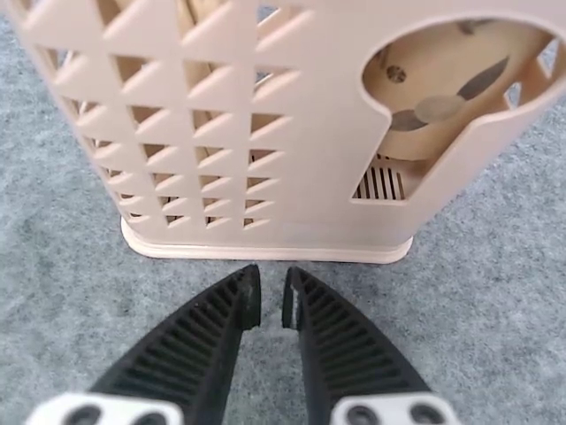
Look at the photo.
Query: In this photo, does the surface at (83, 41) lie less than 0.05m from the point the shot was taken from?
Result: Nope.
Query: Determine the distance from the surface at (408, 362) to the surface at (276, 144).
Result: ~67mm.
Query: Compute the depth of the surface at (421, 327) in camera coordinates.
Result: ~185mm.
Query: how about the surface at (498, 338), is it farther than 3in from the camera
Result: Yep.
